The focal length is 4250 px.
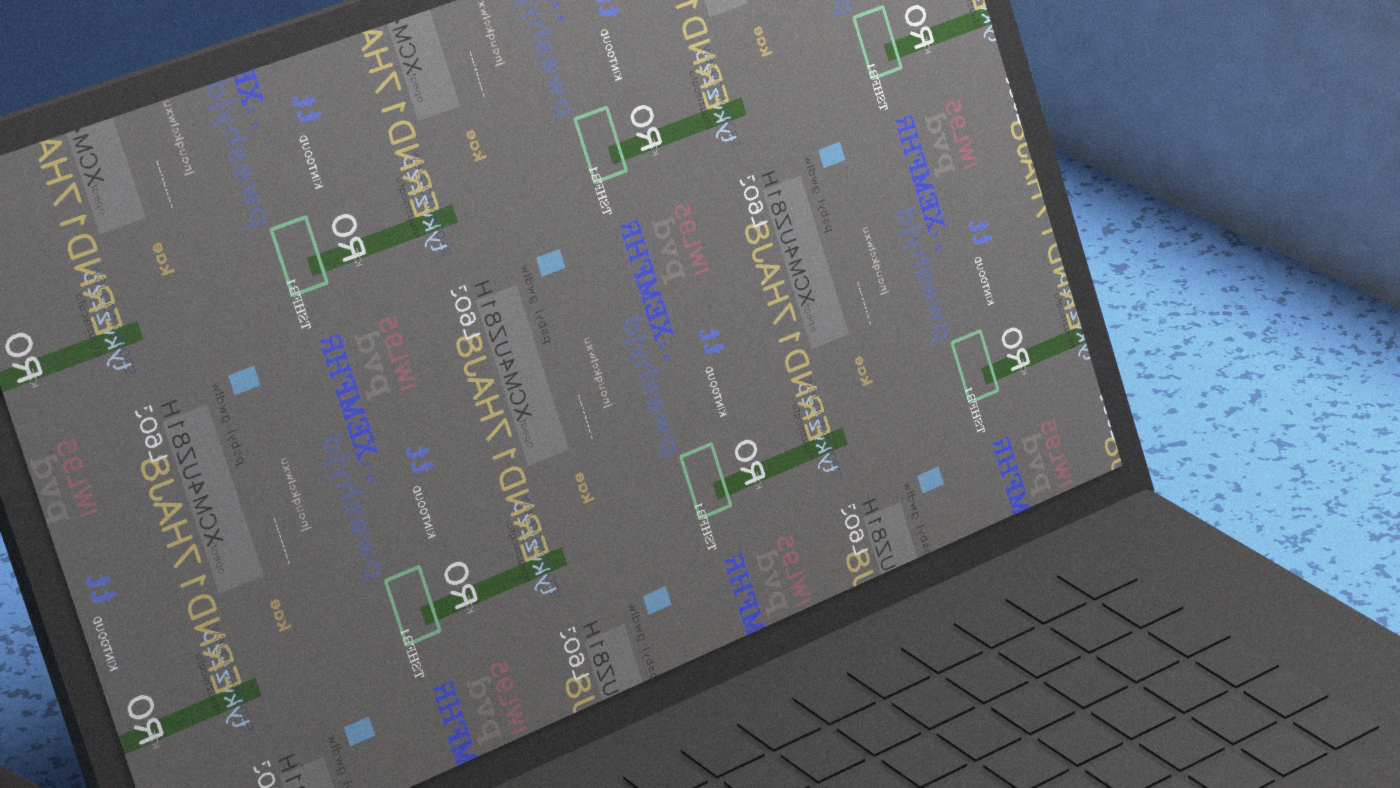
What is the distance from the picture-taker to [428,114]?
1117 millimetres

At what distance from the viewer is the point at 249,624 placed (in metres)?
1.08

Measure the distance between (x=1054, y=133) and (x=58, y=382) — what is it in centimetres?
49.1

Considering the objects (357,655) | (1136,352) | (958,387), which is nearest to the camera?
(357,655)

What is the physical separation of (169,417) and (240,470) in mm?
24

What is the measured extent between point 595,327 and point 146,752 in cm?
17.1

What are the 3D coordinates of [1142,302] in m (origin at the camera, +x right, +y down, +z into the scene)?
(0.142, -0.029, 1.361)

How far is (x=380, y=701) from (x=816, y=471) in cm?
14.9

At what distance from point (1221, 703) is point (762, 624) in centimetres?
12.7

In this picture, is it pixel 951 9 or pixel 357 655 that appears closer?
pixel 357 655

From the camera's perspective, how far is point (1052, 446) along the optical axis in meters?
1.22

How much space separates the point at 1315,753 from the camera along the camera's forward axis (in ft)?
3.68

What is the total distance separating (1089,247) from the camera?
4.573 feet

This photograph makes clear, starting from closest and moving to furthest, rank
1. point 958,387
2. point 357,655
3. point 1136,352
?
1. point 357,655
2. point 958,387
3. point 1136,352

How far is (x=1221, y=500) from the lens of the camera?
4.119ft

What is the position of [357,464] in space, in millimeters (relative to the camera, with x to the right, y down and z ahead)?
(-89, 18, 1103)

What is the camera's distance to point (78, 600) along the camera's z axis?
1060 millimetres

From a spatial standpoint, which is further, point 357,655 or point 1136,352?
point 1136,352

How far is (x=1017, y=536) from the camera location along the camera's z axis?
121.5 cm

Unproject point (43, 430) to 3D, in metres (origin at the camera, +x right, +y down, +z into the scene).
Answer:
(-0.163, 0.009, 1.057)

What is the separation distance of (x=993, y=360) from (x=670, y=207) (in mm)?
115

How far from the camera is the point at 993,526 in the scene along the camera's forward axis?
121.0 cm

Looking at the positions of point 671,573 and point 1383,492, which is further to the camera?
point 1383,492
